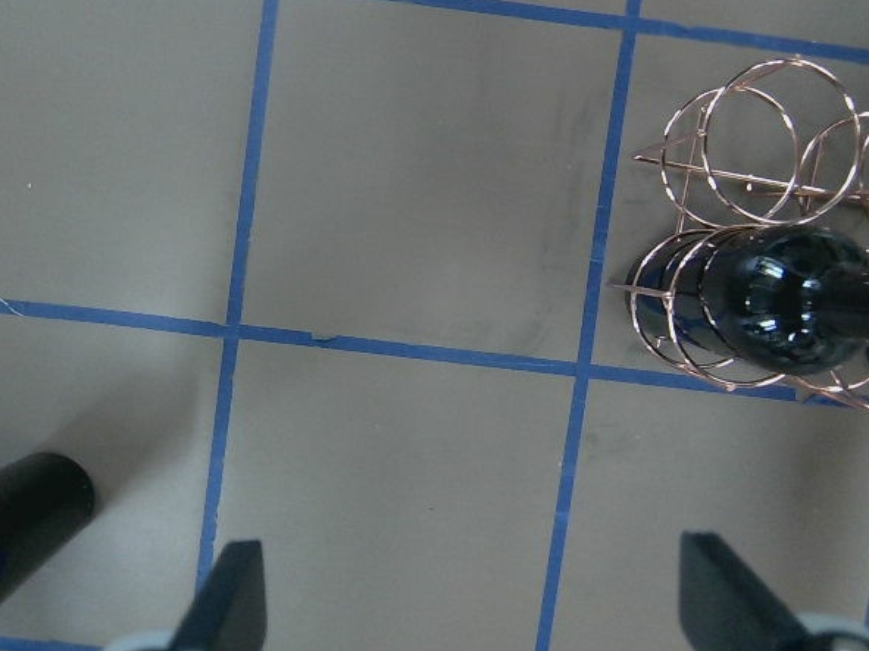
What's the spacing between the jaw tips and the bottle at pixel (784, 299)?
Approximately 8.5 inches.

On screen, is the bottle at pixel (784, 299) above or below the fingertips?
Above.

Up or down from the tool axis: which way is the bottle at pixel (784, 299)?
Up.

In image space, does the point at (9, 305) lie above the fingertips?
Yes.

